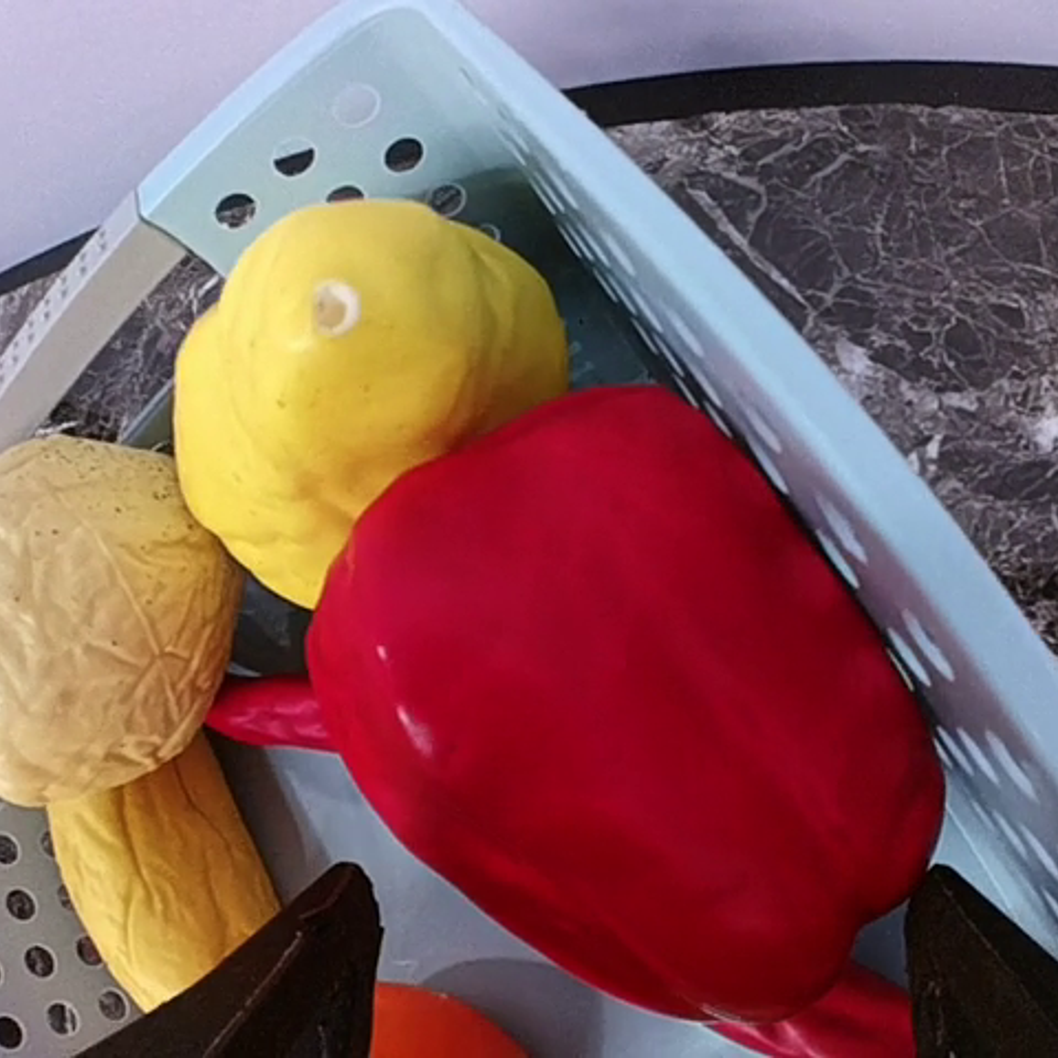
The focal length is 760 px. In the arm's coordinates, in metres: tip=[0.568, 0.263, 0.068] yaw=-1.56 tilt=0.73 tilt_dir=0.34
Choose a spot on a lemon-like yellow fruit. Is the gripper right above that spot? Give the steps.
Lemon-like yellow fruit: pixel (375, 336)
Where the gripper would land: (643, 913)
Offset right in the picture ≈ -0.022 m
Offset up in the picture ≈ 0.071 m
Picture right, in the arm's axes = (cos(yaw), sin(yaw)) = (cos(-1.56), sin(-1.56)) = (0.011, -1.000)
Picture up, in the arm's axes = (-sin(yaw), cos(yaw)) = (1.000, 0.011)
Move = offset right × picture right + offset up × picture up = -0.022 × (0.011, -1.000) + 0.071 × (1.000, 0.011) = (0.071, 0.023) m
Target = tip + move = (0.568, 0.263) + (0.071, 0.023) = (0.639, 0.286) m
Distance to move = √(0.071² + 0.023²) = 0.075 m
Lined up (within 0.02 m)? 0.075 ≥ 0.02, so no
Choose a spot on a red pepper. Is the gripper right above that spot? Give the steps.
Red pepper: pixel (605, 688)
Where the gripper would land: (643, 913)
Offset right in the picture ≈ 0.002 m
Offset up in the picture ≈ 0.030 m
Picture right, in the arm's axes = (cos(yaw), sin(yaw)) = (cos(-1.56), sin(-1.56)) = (0.011, -1.000)
Picture up, in the arm's axes = (-sin(yaw), cos(yaw)) = (1.000, 0.011)
Move = offset right × picture right + offset up × picture up = 0.002 × (0.011, -1.000) + 0.030 × (1.000, 0.011) = (0.030, -0.002) m
Target = tip + move = (0.568, 0.263) + (0.030, -0.002) = (0.598, 0.261) m
Distance to move = √(0.030² + (-0.002)²) = 0.030 m
Lined up (within 0.02 m)? 0.030 ≥ 0.02, so no
